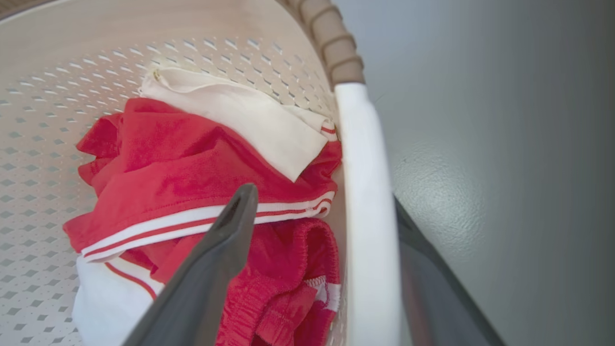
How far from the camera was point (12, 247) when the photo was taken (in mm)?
204

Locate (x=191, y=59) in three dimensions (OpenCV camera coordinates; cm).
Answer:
(-7.6, -7.4, 18.0)

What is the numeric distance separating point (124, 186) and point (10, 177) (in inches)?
4.75

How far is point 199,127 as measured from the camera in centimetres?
18.6

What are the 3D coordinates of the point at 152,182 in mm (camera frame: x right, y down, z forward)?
(-93, 6, 165)

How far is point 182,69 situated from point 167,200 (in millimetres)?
90

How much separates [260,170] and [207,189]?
1.43 inches

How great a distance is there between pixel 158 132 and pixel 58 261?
15.3 centimetres

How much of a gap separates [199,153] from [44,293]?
0.605ft

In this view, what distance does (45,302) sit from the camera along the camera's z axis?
0.21 metres

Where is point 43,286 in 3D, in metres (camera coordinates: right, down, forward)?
(-0.215, 0.093, 0.214)

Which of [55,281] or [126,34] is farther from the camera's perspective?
[55,281]

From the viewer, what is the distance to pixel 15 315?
19.6 centimetres

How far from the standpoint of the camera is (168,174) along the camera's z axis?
0.545 feet

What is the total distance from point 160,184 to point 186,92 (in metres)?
0.07

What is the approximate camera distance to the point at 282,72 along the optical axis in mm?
170

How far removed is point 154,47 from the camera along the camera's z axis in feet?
0.56

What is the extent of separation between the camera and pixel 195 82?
0.633ft

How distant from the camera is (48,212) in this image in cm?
21.9

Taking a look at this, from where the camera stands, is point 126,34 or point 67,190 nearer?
point 126,34
